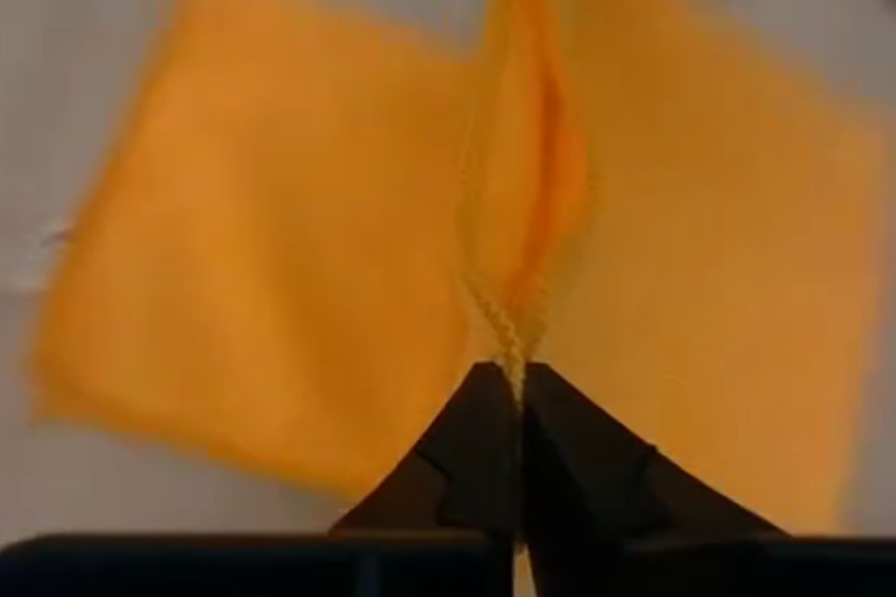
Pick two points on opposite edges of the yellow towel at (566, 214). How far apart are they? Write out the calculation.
Physical size ≈ 24.7 cm
Opposite edges: (122, 134), (885, 272)
Size in the image = √((885 − 122)² + (272 − 134)²) = 775 px
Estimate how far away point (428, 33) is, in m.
0.223
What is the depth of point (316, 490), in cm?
17.3
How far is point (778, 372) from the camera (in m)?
0.217
